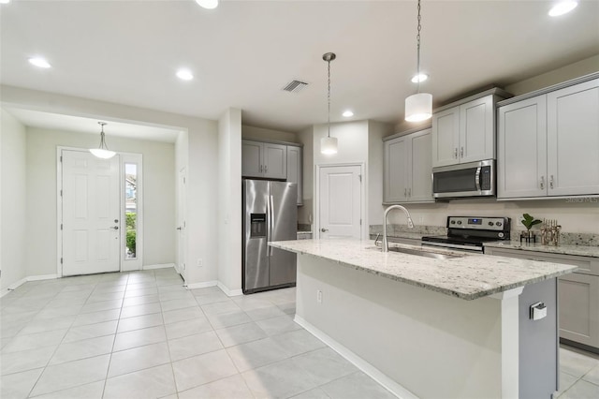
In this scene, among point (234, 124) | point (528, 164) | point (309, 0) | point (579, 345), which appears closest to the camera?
point (309, 0)

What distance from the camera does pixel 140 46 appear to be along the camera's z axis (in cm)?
253

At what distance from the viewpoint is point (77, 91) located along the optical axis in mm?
3447

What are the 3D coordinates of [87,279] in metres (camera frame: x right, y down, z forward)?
(-3.79, 1.43, 5.03)

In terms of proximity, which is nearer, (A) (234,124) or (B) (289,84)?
(B) (289,84)

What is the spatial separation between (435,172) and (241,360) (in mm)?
3285

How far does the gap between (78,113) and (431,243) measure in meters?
4.88

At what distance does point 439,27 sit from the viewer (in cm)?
226

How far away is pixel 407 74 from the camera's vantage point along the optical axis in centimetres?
310

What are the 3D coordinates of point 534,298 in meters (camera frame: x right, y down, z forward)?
(1.33, 0.56, 1.59)

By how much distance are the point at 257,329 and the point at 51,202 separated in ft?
15.6

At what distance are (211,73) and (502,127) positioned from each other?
3268 millimetres

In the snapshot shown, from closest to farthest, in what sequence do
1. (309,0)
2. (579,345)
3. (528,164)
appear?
(309,0)
(579,345)
(528,164)

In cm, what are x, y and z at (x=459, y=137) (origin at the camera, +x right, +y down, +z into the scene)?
(201, -79, 355)

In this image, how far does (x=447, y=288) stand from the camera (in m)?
1.22

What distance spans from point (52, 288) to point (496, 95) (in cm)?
673

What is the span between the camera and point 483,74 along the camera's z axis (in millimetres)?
3062

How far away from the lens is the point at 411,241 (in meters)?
4.09

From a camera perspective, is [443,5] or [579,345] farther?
[579,345]

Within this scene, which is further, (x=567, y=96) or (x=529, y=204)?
(x=529, y=204)

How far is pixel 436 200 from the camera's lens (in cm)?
402

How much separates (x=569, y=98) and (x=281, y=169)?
3.75 meters

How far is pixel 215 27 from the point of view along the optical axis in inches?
89.5
